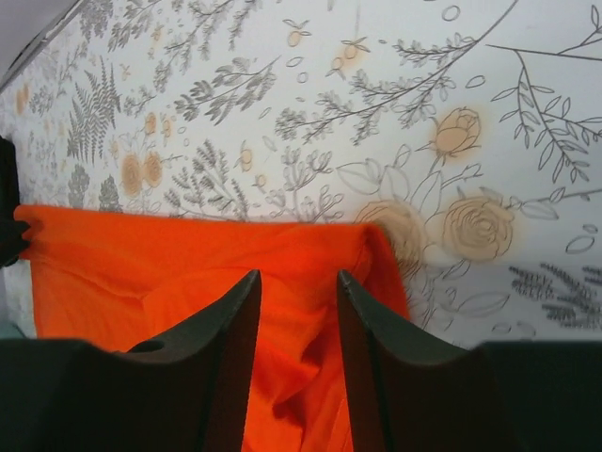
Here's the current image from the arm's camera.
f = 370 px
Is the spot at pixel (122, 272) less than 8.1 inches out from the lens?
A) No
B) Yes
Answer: A
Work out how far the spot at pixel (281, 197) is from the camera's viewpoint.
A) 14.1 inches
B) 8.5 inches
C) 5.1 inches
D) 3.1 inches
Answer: B
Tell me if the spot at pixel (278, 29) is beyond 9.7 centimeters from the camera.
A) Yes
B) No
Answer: A
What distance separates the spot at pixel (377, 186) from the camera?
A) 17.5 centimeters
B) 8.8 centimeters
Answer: A
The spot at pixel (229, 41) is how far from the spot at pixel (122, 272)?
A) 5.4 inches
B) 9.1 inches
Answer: B
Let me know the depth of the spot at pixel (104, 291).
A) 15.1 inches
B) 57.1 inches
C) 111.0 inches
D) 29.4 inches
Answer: A
